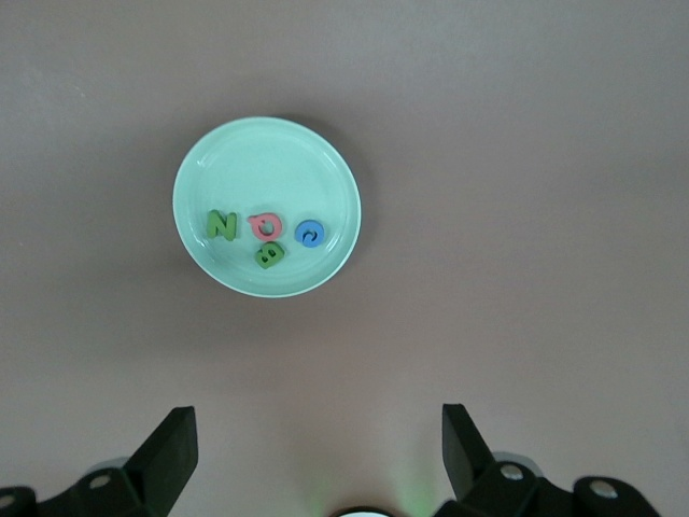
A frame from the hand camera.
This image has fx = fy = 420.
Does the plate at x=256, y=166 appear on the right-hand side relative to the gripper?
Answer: no
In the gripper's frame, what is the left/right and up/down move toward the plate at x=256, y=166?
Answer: Go 82 mm to the left and 126 mm up.
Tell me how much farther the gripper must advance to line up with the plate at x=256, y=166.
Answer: 297 mm in the pointing direction.
